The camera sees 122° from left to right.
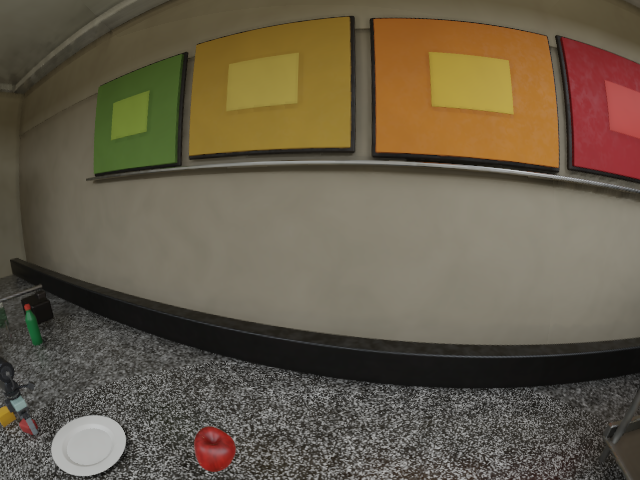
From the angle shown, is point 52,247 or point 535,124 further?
point 52,247

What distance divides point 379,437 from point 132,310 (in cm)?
134.3

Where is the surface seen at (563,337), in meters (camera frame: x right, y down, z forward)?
(1.282, 0.514, 1.153)

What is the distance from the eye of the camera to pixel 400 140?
1175mm

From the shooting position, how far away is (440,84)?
1.077m

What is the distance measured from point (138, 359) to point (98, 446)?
1.822 feet

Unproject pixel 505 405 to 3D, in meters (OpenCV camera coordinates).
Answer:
(0.692, 0.618, 0.849)

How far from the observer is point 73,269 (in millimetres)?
2012

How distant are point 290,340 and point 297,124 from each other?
36.32 inches

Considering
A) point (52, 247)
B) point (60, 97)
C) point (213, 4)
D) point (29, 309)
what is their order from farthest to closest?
1. point (52, 247)
2. point (60, 97)
3. point (213, 4)
4. point (29, 309)

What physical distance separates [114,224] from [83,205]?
459mm

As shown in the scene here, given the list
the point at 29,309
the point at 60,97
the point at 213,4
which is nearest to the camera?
the point at 29,309

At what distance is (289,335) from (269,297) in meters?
0.391

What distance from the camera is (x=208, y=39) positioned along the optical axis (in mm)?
1332

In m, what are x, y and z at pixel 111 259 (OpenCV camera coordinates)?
(-1.521, 0.142, 1.818)

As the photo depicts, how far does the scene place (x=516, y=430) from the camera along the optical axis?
0.713m

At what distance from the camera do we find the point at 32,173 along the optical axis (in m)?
2.051

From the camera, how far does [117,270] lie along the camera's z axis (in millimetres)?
1817

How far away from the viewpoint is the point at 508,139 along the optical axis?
1051 mm

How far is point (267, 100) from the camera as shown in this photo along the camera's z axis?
1.276 meters

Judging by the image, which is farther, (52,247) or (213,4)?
(52,247)

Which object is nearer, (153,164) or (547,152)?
(547,152)

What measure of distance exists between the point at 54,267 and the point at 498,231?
11.680 ft
